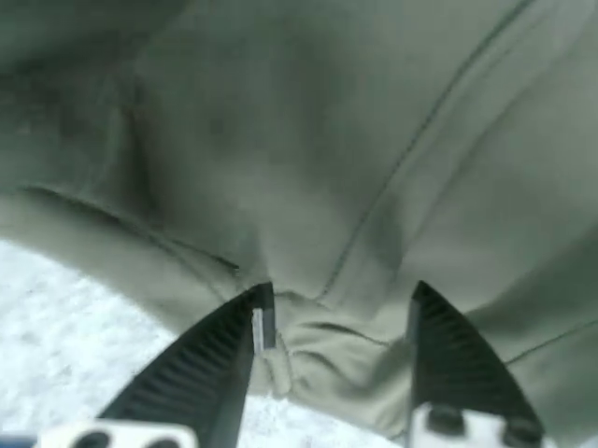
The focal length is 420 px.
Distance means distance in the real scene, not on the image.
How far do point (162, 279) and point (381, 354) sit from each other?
0.268 feet

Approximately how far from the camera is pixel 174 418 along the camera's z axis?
79mm

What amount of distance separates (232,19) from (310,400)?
0.436 feet

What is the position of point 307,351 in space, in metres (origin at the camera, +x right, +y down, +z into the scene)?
(0.004, 0.045, 0.152)

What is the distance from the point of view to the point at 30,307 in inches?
5.51

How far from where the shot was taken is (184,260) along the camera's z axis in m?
0.13

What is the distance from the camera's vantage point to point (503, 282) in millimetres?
141

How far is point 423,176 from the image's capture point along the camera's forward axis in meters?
0.13

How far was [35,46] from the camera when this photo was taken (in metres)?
0.10

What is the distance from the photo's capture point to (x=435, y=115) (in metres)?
0.12

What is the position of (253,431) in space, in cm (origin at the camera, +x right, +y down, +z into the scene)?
(-1.8, 8.6, 17.5)

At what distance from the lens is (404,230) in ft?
0.44

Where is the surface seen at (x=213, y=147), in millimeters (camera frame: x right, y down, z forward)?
(-24, -22, 119)

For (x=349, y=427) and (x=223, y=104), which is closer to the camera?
(x=223, y=104)

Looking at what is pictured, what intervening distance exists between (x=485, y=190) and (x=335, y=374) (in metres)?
0.08

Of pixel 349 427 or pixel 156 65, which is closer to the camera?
pixel 156 65

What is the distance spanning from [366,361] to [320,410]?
0.03 m

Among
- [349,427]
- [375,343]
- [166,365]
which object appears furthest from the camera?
[349,427]

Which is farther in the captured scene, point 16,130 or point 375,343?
point 375,343

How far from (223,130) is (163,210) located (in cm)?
3.1

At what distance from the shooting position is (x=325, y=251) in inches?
5.33

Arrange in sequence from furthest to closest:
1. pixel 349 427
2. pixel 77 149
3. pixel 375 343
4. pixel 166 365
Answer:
pixel 349 427 > pixel 375 343 > pixel 77 149 > pixel 166 365
